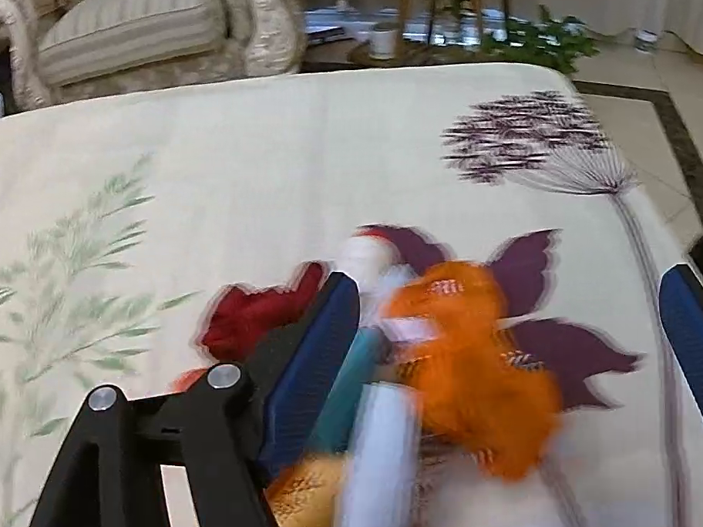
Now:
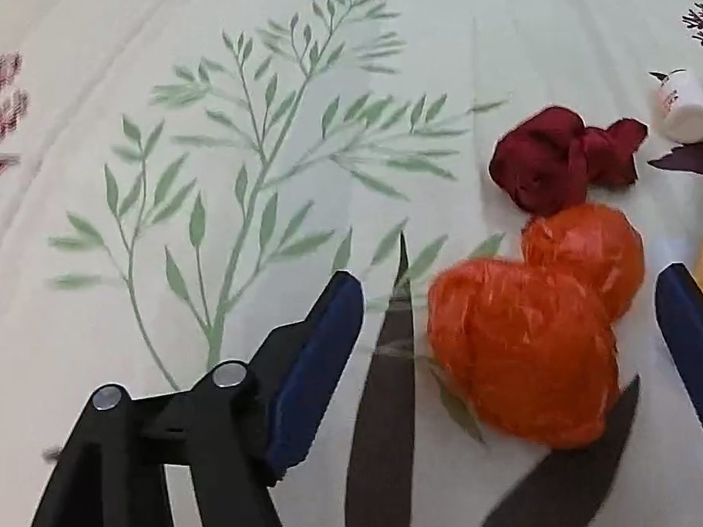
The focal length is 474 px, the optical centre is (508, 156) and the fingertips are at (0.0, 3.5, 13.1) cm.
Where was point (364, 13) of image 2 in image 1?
[125, 200]
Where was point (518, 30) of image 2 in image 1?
[239, 200]
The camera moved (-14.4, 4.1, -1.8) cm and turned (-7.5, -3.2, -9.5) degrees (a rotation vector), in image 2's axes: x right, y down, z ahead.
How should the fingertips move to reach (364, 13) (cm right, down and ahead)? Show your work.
Match in image 1: (125, 200)
Lens distortion: too large to triangulate
Depth by eye ~ 25.0 cm
Right of the camera ~ -8.1 cm
Down from the camera ~ -8.1 cm
From the fingertips = (right, down, depth) - fingertips = (-8.1, -8.1, 25.0) - (0.0, 3.5, 13.1) = (-8.1, -11.6, 11.9) cm
Between the fingers? no
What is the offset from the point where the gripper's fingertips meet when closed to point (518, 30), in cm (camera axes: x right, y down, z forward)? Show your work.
Match in image 1: (239, 200)
Lens distortion: too large to triangulate
Depth by eye ~ 26.2 cm
Right of the camera = (x - centre x) * depth / focal length = (518 - 508) * 26.2 / 474 = 0.6 cm
Down from the camera = (y - centre y) * depth / focal length = (30 - 156) * 26.2 / 474 = -7.0 cm
From the fingertips = (right, down, depth) - fingertips = (0.6, -7.0, 26.2) - (0.0, 3.5, 13.1) = (0.6, -10.5, 13.1) cm
Between the fingers? no
